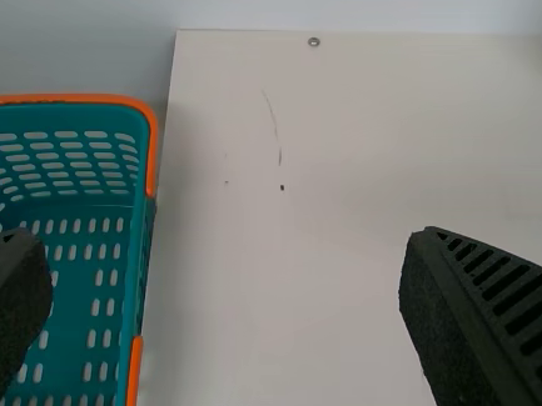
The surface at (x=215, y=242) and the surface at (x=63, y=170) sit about 23.8cm from each other.
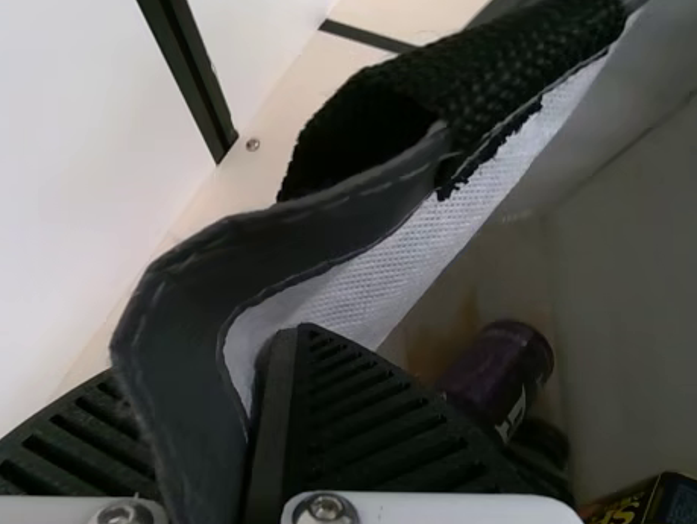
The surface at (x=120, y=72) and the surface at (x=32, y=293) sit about 17.2cm from each other.
